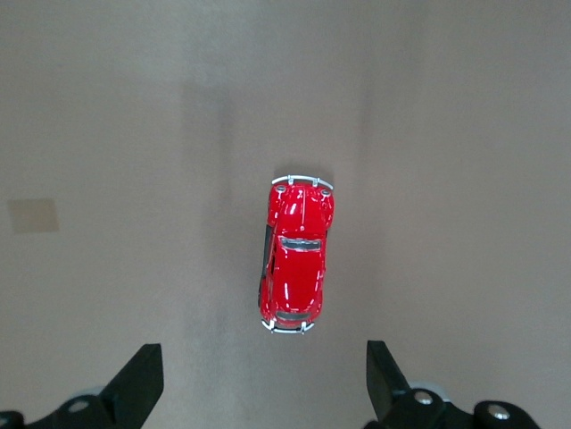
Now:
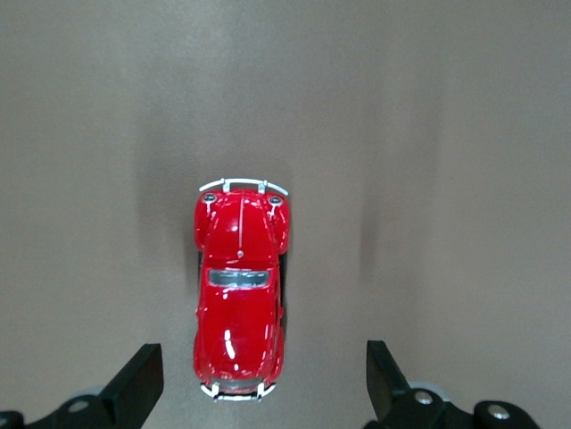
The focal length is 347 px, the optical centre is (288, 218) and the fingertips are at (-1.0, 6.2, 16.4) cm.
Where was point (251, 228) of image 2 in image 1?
[310, 211]
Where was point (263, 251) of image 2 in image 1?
[317, 227]
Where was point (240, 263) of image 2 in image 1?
[301, 234]
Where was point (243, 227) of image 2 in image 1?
[305, 210]
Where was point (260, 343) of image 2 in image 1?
[311, 290]
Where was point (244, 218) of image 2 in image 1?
[306, 204]
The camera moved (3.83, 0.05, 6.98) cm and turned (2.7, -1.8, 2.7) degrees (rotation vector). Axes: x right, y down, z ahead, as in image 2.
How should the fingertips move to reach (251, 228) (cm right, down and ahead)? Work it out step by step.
In image 1: (310, 211)
Lens distortion: small
Corrected for the turn = (310, 211) rotated by (-2.7, 1.8, -2.7) degrees = (321, 226)
Shift in x = 321 - 251 = 70 px
Pixels from centre = 321 - 288 = 33 px
Depth = (focal length · move right - pixels from centre · move ahead) / shift = (347 · 3.83 - 33 · 6.98) / 70 = (1329.01 - 230.34) / 70 = 1098.67 / 70 = 15.7 cm
Right of the camera = (x - centre x) · depth / focal length = (251 - 288) · 15.7 / 347 = -1.7 cm
Down from the camera = (y - centre y) · depth / focal length = (228 - 218) · 15.7 / 347 = 0.5 cm
From the fingertips = (right, down, depth) - fingertips = (-1.7, 0.5, 15.7) - (-1.0, 6.2, 16.4) = (-0.7, -5.7, -0.7) cm
If I closed now, would that point be between the fingertips? no
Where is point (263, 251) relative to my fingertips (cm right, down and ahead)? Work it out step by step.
In image 1: (317, 227)
Lens distortion: small
Corrected for the turn = (317, 227) rotated by (-2.7, 1.8, -2.7) degrees = (329, 242)
Shift in x = 329 - 263 = 66 px
Pixels from centre = 329 - 288 = 41 px
Depth = (focal length · move right - pixels from centre · move ahead) / shift = (347 · 3.83 - 41 · 6.98) / 66 = (1329.01 - 286.18) / 66 = 1042.83 / 66 = 15.8 cm
Right of the camera = (x - centre x) · depth / focal length = (263 - 288) · 15.8 / 347 = -1.1 cm
Down from the camera = (y - centre y) · depth / focal length = (251 - 218) · 15.8 / 347 = 1.5 cm
From the fingertips = (right, down, depth) - fingertips = (-1.1, 1.5, 15.8) - (-1.0, 6.2, 16.4) = (-0.1, -4.7, -0.6) cm
If I closed now, would that point be between the fingertips? no
